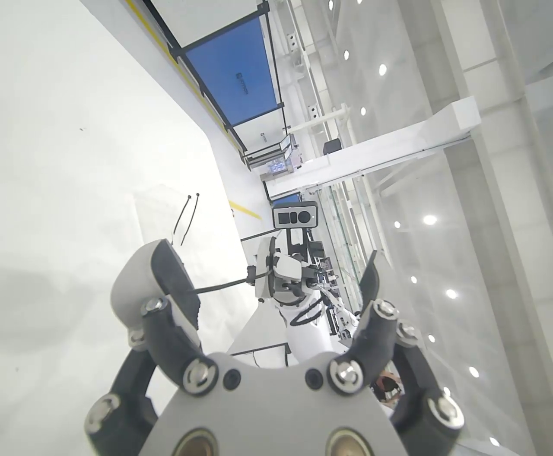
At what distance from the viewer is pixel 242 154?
373.7 centimetres

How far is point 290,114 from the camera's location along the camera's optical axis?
430.7cm

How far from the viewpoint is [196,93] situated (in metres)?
2.284

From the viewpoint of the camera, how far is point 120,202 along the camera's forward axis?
0.822 ft

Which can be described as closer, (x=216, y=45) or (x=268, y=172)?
(x=216, y=45)

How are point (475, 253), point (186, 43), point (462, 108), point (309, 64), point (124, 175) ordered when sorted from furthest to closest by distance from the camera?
point (309, 64) > point (475, 253) > point (462, 108) > point (186, 43) > point (124, 175)

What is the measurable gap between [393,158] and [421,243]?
1.670 metres

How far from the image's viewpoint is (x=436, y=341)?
12.108 ft

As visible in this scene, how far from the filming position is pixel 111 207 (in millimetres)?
235

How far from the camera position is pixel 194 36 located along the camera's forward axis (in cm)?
174.2

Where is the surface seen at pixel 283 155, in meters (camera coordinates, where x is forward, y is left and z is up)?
(3.882, -0.211, 1.712)

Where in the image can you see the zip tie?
(221,286)

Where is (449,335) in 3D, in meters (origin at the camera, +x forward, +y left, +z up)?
(3.379, -3.116, -1.647)

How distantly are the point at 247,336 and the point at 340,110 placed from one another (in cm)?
461.9

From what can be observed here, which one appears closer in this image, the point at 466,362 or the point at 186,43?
the point at 186,43

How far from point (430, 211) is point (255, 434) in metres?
4.131

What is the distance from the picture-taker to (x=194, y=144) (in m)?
0.516

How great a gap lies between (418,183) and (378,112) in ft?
5.013
